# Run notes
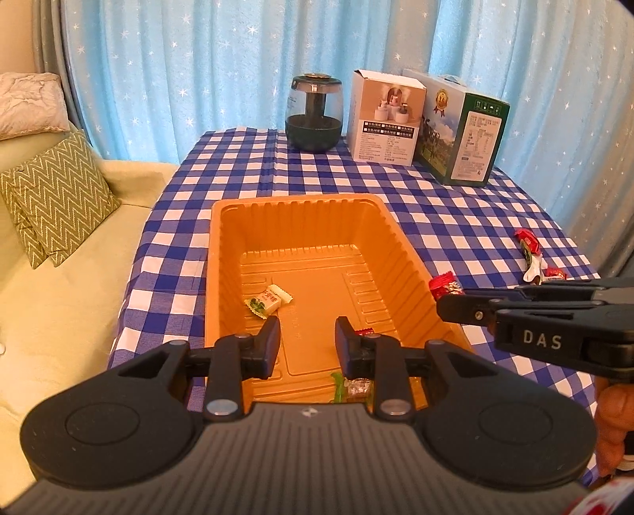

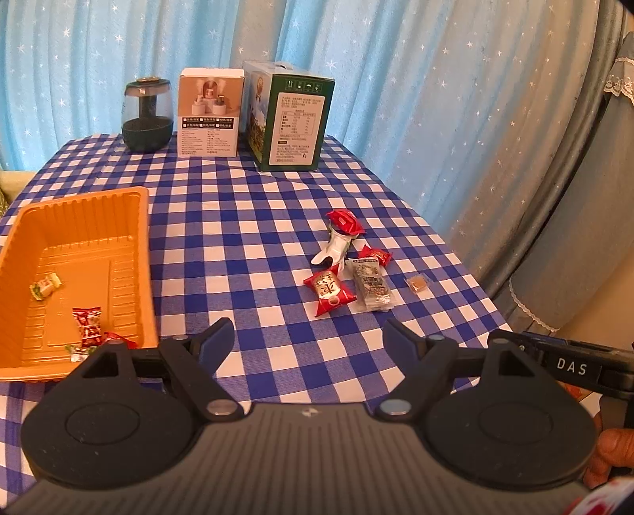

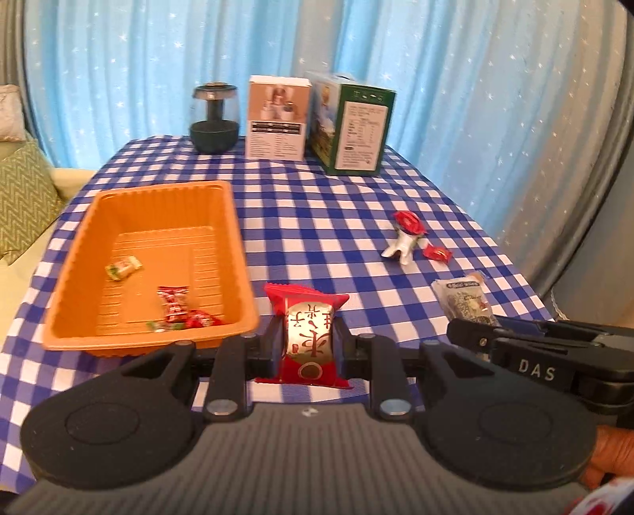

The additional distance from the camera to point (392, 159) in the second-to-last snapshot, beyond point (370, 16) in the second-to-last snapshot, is 35.5 centimetres.
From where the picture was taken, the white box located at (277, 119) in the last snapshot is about 60.7 centimetres away.
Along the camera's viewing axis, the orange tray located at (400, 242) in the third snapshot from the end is 31.9 centimetres out.
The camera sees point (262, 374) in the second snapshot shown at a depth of 27.5 centimetres.
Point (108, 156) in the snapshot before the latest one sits 53.6 centimetres from the camera.
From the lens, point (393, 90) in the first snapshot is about 50.4 centimetres away.
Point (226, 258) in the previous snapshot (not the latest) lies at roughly 38.8 centimetres from the camera.
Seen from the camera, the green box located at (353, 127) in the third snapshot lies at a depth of 56.6 centimetres.
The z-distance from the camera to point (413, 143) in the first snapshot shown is 58.0 centimetres.
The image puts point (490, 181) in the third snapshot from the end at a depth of 60.9 centimetres.
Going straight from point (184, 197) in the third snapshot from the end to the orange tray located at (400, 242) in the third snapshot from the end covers 34.9 centimetres.
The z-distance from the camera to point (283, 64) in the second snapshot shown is 61.7 centimetres.
